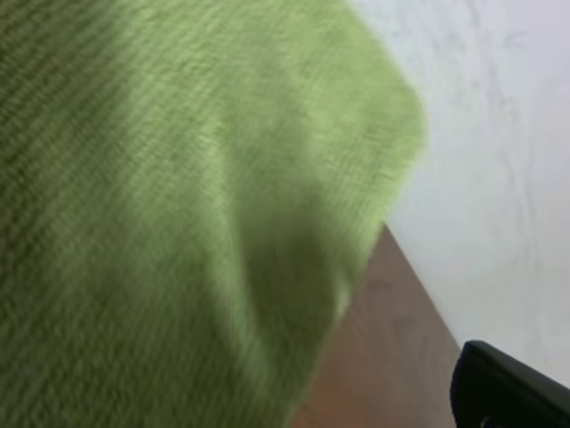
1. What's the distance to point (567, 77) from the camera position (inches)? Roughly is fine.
16 inches
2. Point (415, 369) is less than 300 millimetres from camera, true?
No
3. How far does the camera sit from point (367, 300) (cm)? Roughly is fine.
54 centimetres
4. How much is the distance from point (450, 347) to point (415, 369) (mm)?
252 millimetres
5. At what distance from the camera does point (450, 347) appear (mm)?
920 millimetres
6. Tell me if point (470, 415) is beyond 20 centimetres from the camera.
No
